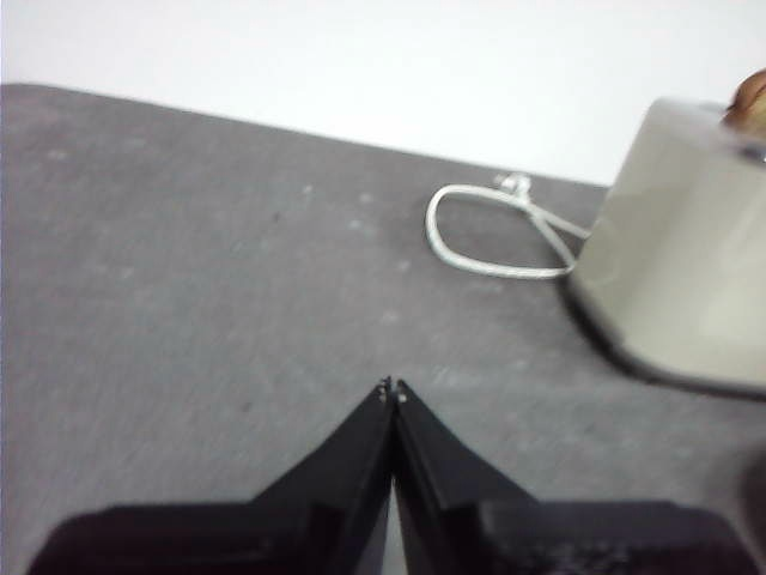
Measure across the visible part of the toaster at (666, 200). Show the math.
True size ≈ 21.0 cm
Edges: (666, 98), (666, 382)
Size in the image = 382 - 98 = 284 px
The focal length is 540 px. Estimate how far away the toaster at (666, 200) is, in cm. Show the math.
Distance = focal length * true size / size in the image = 540 * 21.0 / 284 = 39.9 cm
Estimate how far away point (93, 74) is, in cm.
68.0
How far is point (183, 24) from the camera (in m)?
0.664
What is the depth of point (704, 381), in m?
0.403
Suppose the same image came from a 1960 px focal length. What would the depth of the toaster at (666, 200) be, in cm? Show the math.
Distance = focal length * true size / size in the image = 1960 * 21.0 / 284 = 144.9 cm
